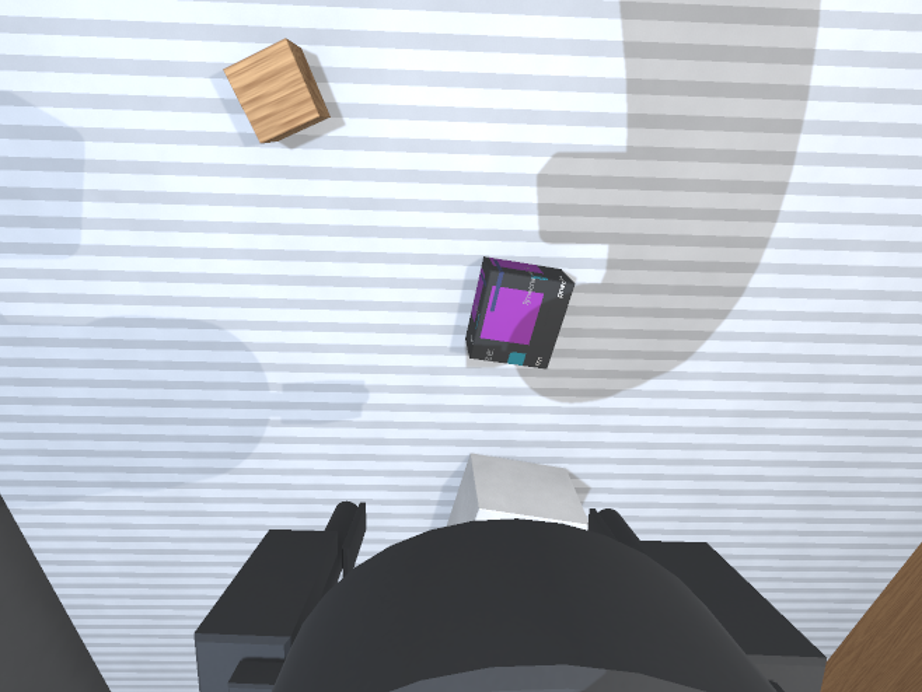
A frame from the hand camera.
[request] After going 100 millimeters forward, am I still short of the box @ (517, 313)? True or false?
[reply] true
[request] Distance between end-effector fingertips and the cube @ (278, 91), in mm? Digits only.
[reply] 259
[request] From where the fingers are now, what move reaches the surface at (273, 107)? Give all three directions. Give it in mm.
[reply] left by 111, up by 180 and forward by 145
[request] Measure how far the surface at (372, 66) is from the gripper's fingertips. Give it in mm. Digits only.
[reply] 286
[request] What direction, left or right, puts the gripper in line with the box @ (517, 313)?
[reply] right
[request] Find the left/right offset of the surface at (516, 514) relative to the tips of the gripper. Give it in mm.
[reply] right by 50
